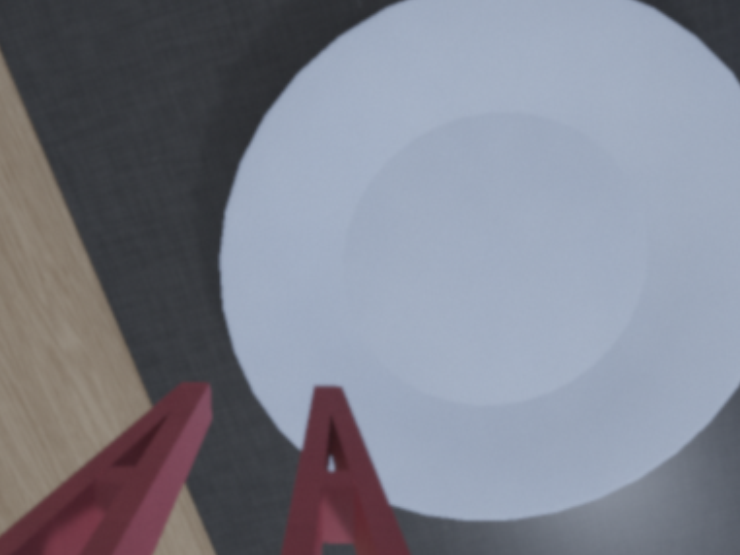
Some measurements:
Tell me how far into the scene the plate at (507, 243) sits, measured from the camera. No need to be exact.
I'd estimate 0.33 m.
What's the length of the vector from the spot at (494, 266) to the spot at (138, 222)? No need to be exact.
Roughly 0.17 m in a straight line.
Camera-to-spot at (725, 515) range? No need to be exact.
0.38 m from the camera.
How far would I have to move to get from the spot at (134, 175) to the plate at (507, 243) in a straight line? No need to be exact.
Estimated: 0.18 m.
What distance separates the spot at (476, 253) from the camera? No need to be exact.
Its depth is about 0.33 m.
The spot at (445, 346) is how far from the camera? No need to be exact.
Estimated at 0.34 m.
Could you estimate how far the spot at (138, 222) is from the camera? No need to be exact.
I'd estimate 0.32 m.
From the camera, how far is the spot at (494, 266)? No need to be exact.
Close to 0.33 m.
